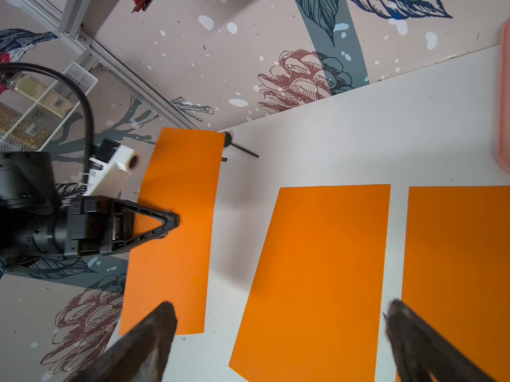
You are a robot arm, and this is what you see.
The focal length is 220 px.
finger-to-paper at x=493, y=272 gap: 0.254 metres
finger-to-narrower orange sheet at x=310, y=321 gap: 0.240 metres
